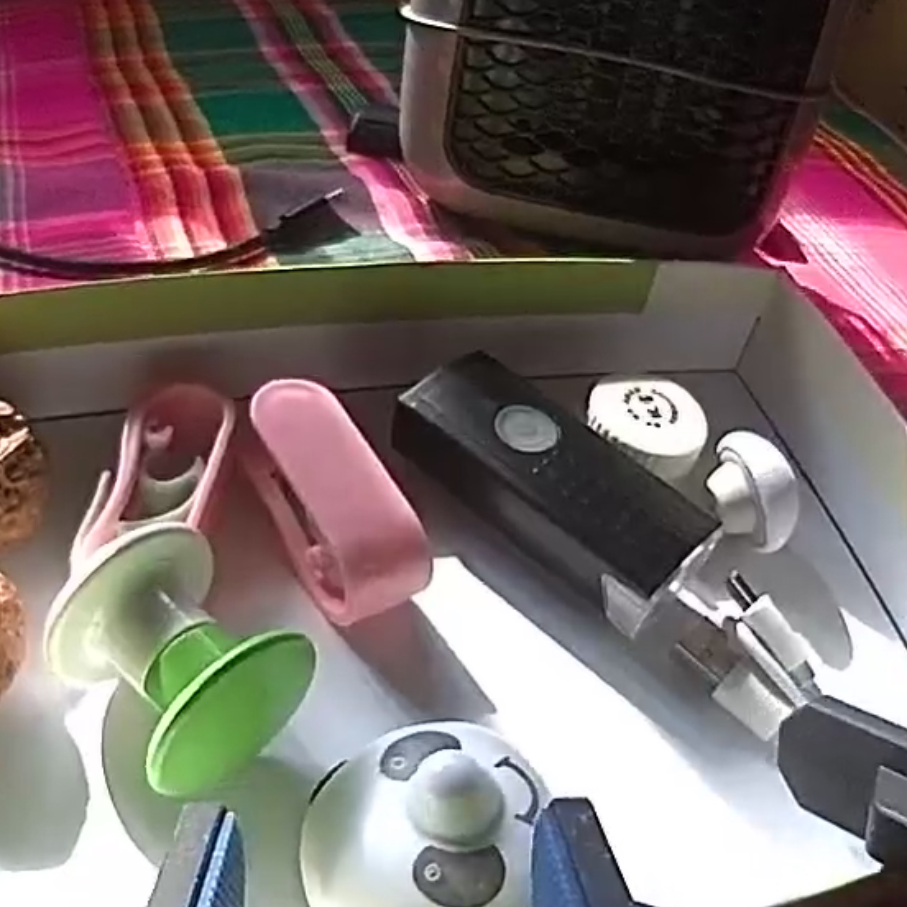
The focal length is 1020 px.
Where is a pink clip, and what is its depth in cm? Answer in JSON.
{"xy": [344, 516], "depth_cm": 17.8}
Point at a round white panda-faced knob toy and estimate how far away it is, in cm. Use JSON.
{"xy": [416, 835], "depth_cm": 14.0}
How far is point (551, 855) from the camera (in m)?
0.106
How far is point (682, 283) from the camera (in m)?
0.227
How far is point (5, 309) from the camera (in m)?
0.188
